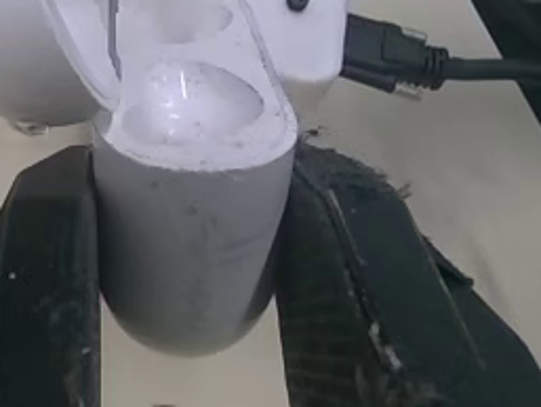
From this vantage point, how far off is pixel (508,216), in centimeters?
35.2 cm
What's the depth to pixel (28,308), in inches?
2.6 in
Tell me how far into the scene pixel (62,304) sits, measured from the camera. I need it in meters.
0.066 m
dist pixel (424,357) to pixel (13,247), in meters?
0.034 m
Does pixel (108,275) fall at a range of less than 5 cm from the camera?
no
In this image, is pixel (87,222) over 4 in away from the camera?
no
